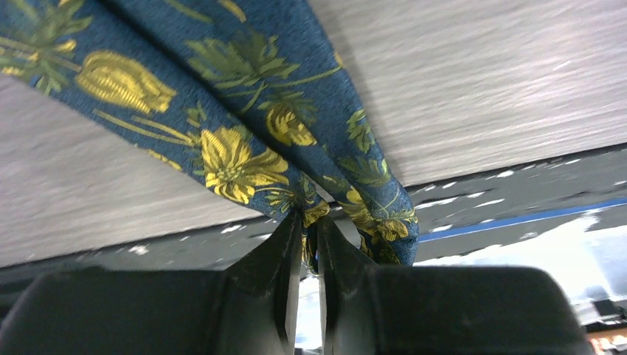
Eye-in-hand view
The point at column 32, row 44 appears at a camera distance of 0.074 metres.
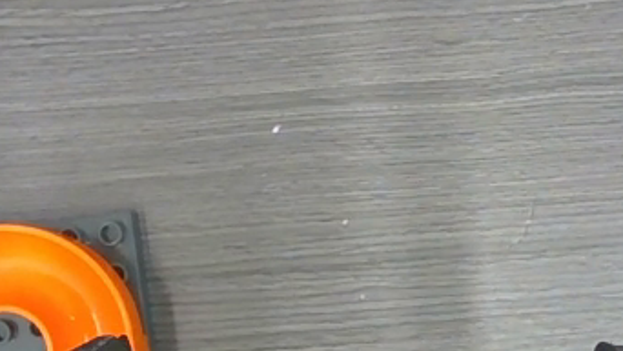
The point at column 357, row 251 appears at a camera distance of 0.311 metres.
